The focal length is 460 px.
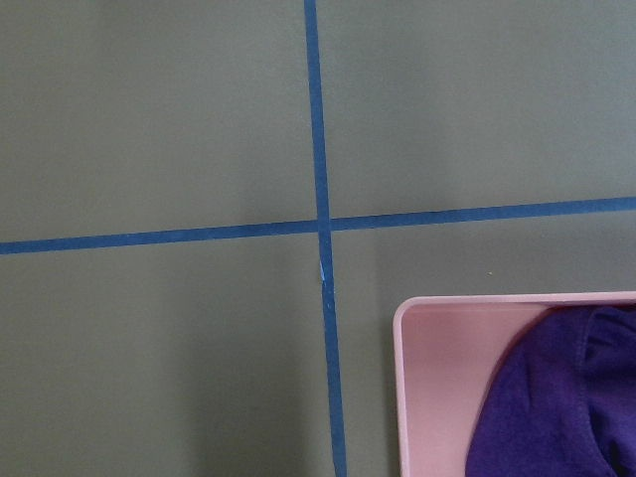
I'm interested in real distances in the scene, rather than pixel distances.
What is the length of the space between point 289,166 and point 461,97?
0.501 ft

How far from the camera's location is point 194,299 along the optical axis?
1.213 ft

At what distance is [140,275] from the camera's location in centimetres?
37.4

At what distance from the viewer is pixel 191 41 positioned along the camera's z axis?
1.298ft

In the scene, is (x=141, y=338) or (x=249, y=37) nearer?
(x=141, y=338)

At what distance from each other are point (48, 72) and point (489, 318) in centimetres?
42.5

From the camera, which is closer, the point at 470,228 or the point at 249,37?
the point at 470,228

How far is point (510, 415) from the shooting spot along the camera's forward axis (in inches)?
13.24

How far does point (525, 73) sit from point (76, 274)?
1.330 feet

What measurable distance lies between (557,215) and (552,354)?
0.356 feet

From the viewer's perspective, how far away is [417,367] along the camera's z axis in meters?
0.35

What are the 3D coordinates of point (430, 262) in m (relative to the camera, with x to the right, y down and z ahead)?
(0.089, 0.021, 0.364)

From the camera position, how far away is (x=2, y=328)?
1.229 ft

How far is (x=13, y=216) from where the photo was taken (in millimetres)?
385

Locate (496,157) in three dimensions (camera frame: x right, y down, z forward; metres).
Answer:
(0.144, -0.064, 0.371)

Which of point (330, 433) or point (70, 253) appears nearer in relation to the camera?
point (330, 433)

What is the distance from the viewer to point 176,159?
0.38 metres

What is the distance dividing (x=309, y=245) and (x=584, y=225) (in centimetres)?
21.8

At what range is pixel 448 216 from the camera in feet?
1.21

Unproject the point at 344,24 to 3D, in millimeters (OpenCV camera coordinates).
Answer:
(22, -181, 391)

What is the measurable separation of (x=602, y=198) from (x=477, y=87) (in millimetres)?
133
